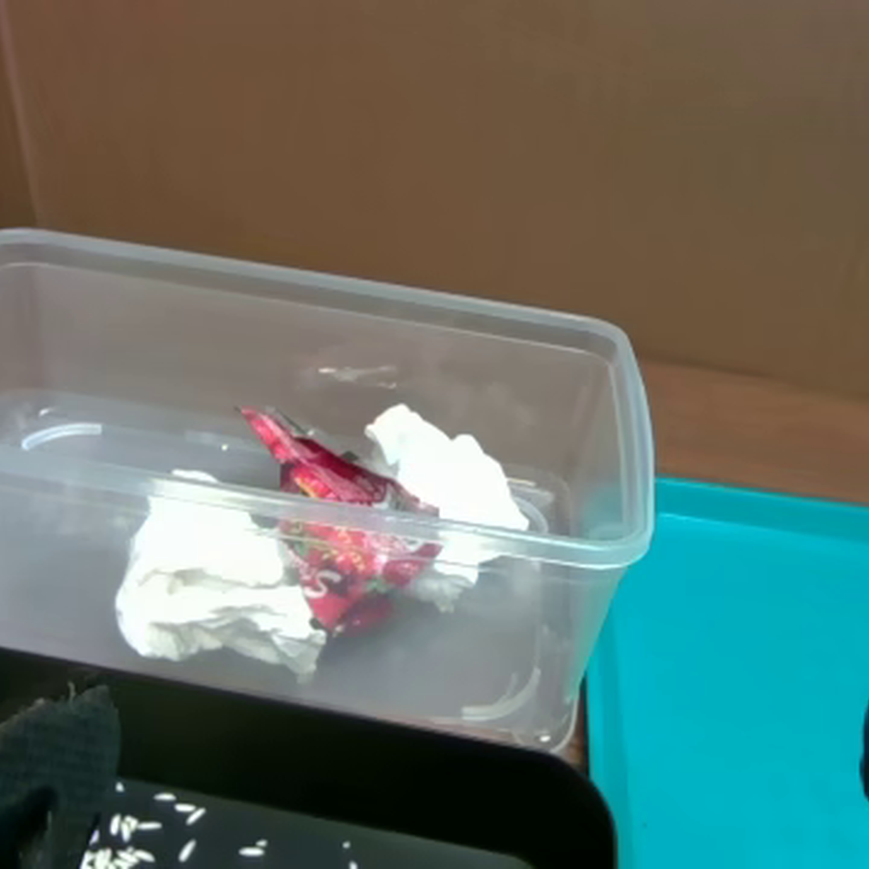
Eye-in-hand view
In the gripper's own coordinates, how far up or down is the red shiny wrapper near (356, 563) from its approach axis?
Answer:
Move 6.8 centimetres down.
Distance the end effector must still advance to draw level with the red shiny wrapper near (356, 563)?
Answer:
Still 12.8 centimetres.
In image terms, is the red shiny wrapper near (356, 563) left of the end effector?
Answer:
Yes
